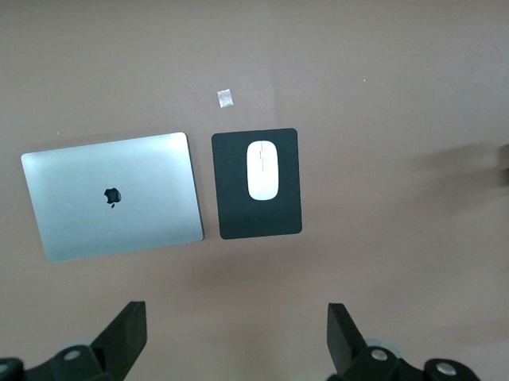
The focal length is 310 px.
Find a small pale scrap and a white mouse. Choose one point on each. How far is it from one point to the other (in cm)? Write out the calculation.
Small pale scrap: at (225, 94), depth ≈ 56.9 cm
White mouse: at (262, 152), depth ≈ 58.8 cm
Gap in the image plane ≈ 12.6 cm
Depth gap = 58.8 - 56.9 = 1.9 cm
Distance = sqrt(gap in the image plane^2 + depth gap^2) = sqrt(12.6^2 + 1.9^2) = 12.7 cm
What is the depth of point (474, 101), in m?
0.596
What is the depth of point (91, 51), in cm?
54.5
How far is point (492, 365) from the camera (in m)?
0.687
